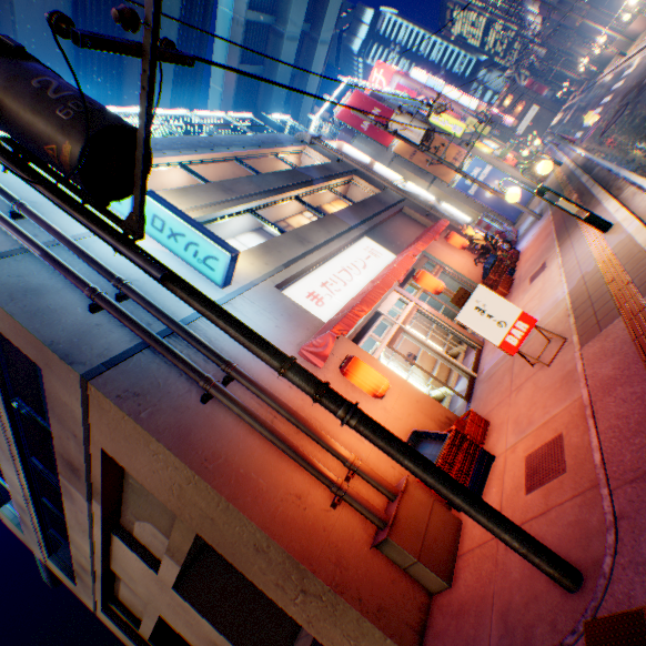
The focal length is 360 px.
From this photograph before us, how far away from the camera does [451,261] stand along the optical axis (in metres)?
14.3

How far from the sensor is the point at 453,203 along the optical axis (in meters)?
22.4

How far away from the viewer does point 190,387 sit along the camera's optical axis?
5775 millimetres

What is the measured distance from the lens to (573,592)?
119 inches

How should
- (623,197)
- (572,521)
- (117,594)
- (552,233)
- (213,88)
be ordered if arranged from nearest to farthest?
(572,521) < (623,197) < (552,233) < (117,594) < (213,88)

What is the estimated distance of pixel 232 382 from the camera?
6.16 metres

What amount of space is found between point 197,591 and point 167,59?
11046mm

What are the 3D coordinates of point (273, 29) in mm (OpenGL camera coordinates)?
(-4055, 24203, -29057)

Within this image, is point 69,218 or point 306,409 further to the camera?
point 69,218

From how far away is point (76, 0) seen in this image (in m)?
18.7

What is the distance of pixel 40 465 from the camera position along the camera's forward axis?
33.6 ft

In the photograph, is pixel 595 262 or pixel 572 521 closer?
pixel 572 521

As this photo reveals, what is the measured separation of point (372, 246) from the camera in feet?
42.6

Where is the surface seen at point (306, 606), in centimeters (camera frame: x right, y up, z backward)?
(-23, -402, -508)

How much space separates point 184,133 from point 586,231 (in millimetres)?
30843

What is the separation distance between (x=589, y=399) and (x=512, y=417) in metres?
1.72

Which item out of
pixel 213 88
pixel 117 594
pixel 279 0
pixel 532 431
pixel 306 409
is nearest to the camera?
pixel 532 431

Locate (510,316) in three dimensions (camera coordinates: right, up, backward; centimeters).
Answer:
(339, 11, -641)

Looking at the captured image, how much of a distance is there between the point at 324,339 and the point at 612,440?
14.3ft

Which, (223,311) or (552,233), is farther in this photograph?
(552,233)

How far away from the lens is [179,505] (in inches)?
223

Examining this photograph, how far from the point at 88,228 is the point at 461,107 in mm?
75177

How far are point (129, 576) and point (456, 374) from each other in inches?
456
